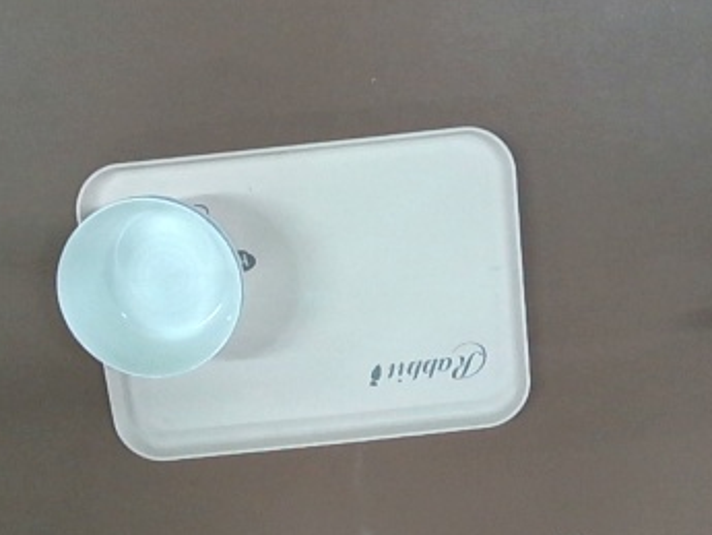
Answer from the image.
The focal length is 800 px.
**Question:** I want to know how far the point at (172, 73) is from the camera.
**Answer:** About 547mm.

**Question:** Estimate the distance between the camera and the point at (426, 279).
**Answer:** About 575mm.

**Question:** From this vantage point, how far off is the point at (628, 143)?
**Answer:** About 556mm.

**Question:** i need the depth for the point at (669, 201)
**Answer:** About 565mm.

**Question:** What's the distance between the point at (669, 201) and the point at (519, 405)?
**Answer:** About 183mm.

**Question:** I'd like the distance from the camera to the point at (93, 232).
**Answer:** About 523mm.

